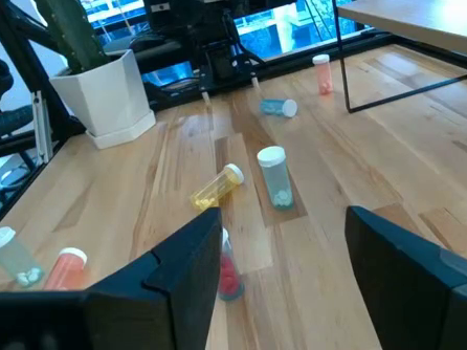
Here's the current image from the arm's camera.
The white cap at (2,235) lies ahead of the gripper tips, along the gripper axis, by 17.8 centimetres.
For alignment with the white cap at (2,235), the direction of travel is left.
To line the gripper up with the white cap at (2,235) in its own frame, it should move 25.4 centimetres to the left and 12.2 centimetres down.
